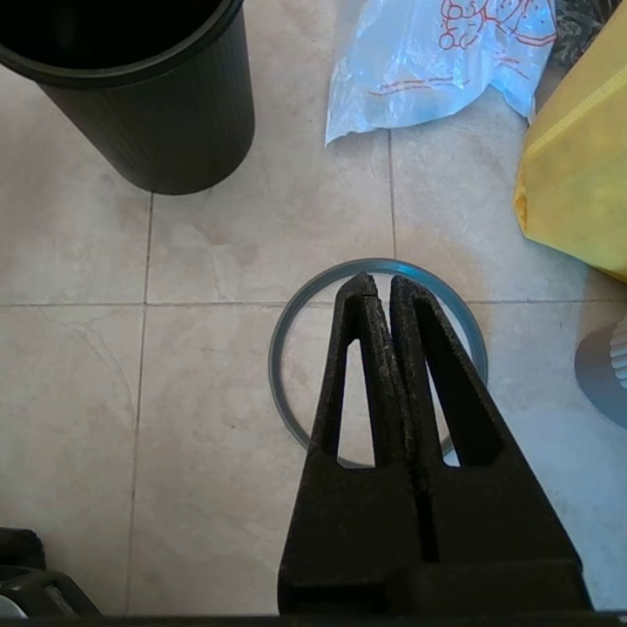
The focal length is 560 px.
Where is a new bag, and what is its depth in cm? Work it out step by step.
Position in the image: (437, 61)
Opposite edges: (333, 72), (542, 72)
Size in the image = 542 - 333 = 209 px
Actual size: about 25.7 cm
Distance from the camera = focal length * actual size / size in the image = 560 * 25.7 / 209 = 68.9 cm
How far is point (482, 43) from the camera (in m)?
0.657
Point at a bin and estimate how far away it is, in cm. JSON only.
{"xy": [167, 114], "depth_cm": 51.7}
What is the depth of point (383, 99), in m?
0.686
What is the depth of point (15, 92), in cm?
73.5
